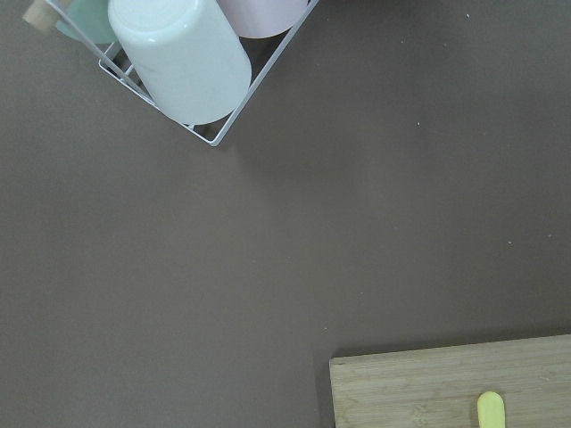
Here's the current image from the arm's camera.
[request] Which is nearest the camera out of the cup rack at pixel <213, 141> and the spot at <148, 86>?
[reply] The spot at <148, 86> is closer to the camera.
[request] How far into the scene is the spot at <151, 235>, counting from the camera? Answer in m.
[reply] Roughly 0.383 m.
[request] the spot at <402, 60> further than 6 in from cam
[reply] Yes
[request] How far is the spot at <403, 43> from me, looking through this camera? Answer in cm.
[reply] The camera is 38.1 cm from the spot at <403, 43>.
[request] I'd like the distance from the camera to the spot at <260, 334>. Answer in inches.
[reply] About 14.8 in from the camera.
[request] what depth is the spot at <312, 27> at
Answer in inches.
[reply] I'd estimate 15.2 in.
